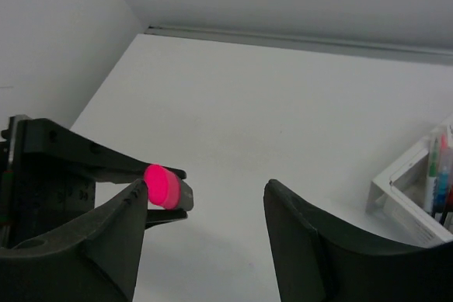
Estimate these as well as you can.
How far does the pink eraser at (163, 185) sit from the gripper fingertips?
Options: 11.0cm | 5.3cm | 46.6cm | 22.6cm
5.3cm
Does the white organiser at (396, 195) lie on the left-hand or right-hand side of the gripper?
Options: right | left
right
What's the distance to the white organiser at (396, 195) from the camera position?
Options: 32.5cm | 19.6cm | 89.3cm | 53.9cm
32.5cm
